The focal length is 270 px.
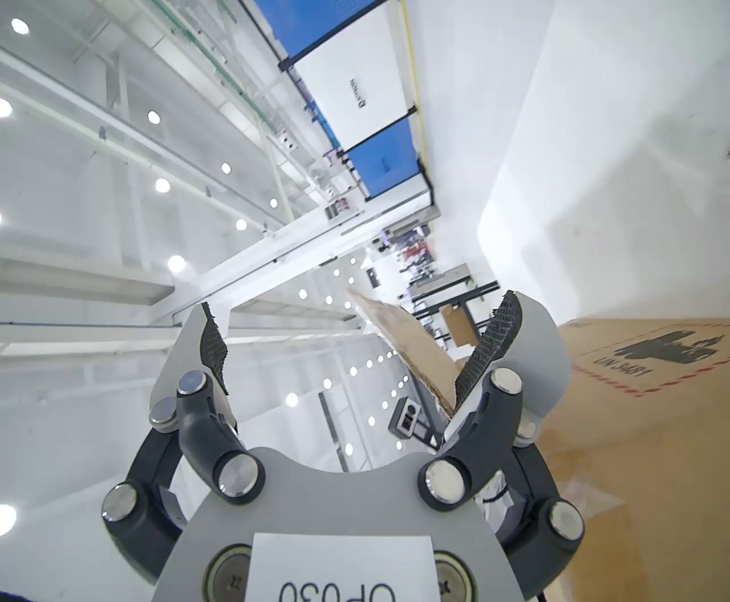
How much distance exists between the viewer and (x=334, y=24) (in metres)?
2.233

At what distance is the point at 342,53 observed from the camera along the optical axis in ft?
7.968

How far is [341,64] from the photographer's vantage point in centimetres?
252.0

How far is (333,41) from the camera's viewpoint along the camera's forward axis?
2320 mm

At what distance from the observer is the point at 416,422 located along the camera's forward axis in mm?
475
